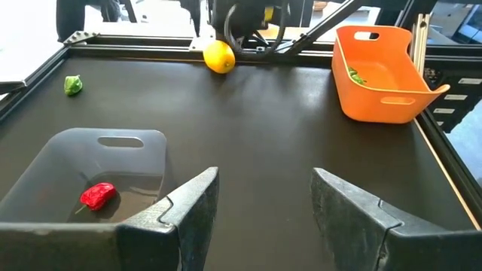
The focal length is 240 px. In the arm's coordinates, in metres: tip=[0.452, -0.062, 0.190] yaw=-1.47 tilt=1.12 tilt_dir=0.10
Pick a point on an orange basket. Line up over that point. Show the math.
Orange basket: pixel (394, 95)
Where the gripper would land: below the picture
Offset right in the picture ≈ 0.208 m
Offset up in the picture ≈ 0.226 m
Picture right, in the arm's axes = (cos(yaw), sin(yaw)) = (cos(-1.47), sin(-1.47)) = (0.101, -0.995)
Picture up, in the arm's axes = (-sin(yaw), cos(yaw)) = (0.995, 0.101)
Move = offset right × picture right + offset up × picture up = 0.208 × (0.101, -0.995) + 0.226 × (0.995, 0.101) = (0.246, -0.184) m
Goal = tip + move = (0.452, -0.062) + (0.246, -0.184) = (0.698, -0.246) m
Length of the move = √(0.246² + (-0.184)²) = 0.307 m
Already lined up (within 0.02 m)? 0.307 ≥ 0.02, so no
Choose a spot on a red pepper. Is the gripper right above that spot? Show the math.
Red pepper: pixel (96, 196)
Where the gripper would land: below the picture
Offset right in the picture ≈ -0.190 m
Offset up in the picture ≈ 0.092 m
Picture right, in the arm's axes = (cos(yaw), sin(yaw)) = (cos(-1.47), sin(-1.47)) = (0.101, -0.995)
Picture up, in the arm's axes = (-sin(yaw), cos(yaw)) = (0.995, 0.101)
Move = offset right × picture right + offset up × picture up = -0.190 × (0.101, -0.995) + 0.092 × (0.995, 0.101) = (0.072, 0.198) m
Goal = tip + move = (0.452, -0.062) + (0.072, 0.198) = (0.524, 0.136) m
Length of the move = √(0.072² + 0.198²) = 0.211 m
Lined up (within 0.02 m)? 0.211 ≥ 0.02, so no
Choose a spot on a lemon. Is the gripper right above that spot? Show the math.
Lemon: pixel (218, 55)
Where the gripper would land: below the picture
Offset right in the picture ≈ -0.059 m
Offset up in the picture ≈ 0.388 m
Picture right, in the arm's axes = (cos(yaw), sin(yaw)) = (cos(-1.47), sin(-1.47)) = (0.101, -0.995)
Picture up, in the arm's axes = (-sin(yaw), cos(yaw)) = (0.995, 0.101)
Move = offset right × picture right + offset up × picture up = -0.059 × (0.101, -0.995) + 0.388 × (0.995, 0.101) = (0.380, 0.098) m
Goal = tip + move = (0.452, -0.062) + (0.380, 0.098) = (0.832, 0.036) m
Length of the move = √(0.380² + 0.098²) = 0.392 m
Lined up (within 0.02 m)? 0.392 ≥ 0.02, so no
